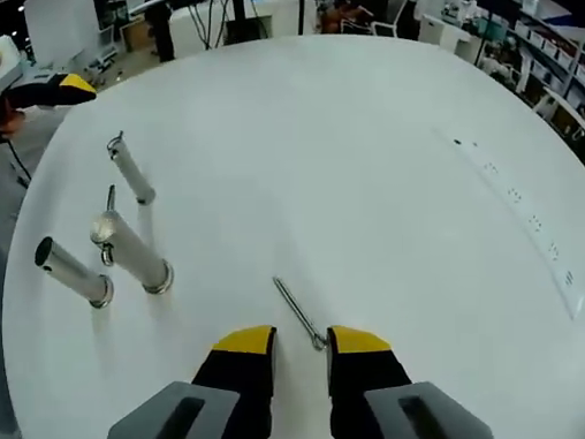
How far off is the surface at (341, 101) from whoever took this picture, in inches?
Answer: About 10.8 in from the camera.
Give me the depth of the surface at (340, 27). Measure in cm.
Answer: Its depth is about 158.3 cm.
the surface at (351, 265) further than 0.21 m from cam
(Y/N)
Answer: N
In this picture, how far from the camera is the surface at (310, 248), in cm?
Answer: I'd estimate 16.0 cm.
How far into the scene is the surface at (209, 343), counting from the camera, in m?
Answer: 0.123 m.
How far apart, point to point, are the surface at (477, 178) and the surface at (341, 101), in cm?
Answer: Around 18.4 cm, point to point.
